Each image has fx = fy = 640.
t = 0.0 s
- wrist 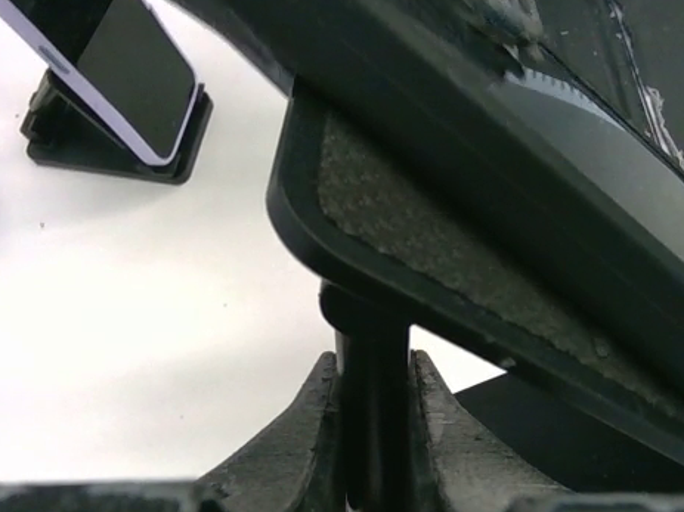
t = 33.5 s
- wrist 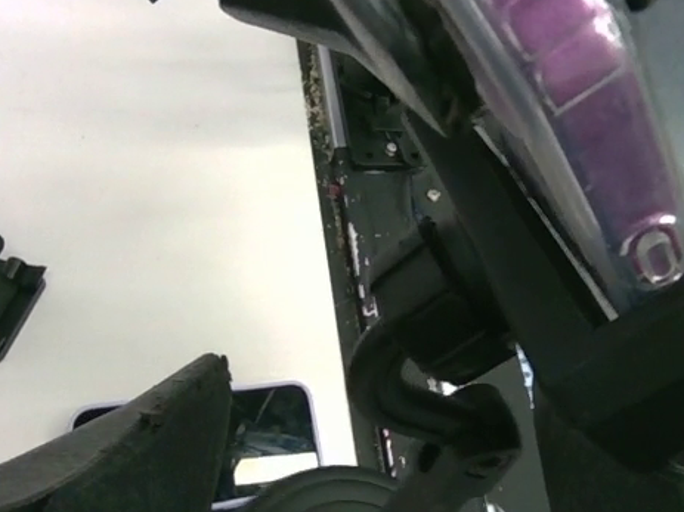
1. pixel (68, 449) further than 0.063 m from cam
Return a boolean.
true
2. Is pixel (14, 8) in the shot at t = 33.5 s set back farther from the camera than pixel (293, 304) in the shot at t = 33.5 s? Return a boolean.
true
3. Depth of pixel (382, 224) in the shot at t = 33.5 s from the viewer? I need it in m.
0.517
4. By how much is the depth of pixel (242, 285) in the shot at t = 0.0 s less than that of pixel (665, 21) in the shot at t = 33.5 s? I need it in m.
0.334
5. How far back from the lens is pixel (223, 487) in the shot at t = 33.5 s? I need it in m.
0.391
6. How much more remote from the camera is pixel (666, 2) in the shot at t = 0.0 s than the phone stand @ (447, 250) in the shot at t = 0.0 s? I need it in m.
0.359
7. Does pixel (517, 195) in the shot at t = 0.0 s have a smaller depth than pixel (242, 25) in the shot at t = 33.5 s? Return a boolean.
true
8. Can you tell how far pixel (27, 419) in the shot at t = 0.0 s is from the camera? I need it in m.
0.380
